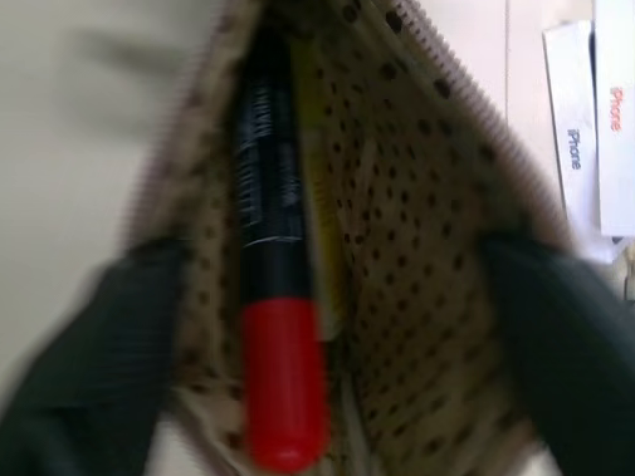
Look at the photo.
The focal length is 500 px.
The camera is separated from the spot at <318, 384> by 109 millimeters.
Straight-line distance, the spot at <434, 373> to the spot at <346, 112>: 73 millimeters.
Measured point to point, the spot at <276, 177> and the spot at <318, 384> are 52 millimeters apart.
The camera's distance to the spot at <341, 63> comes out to 131 millimeters.
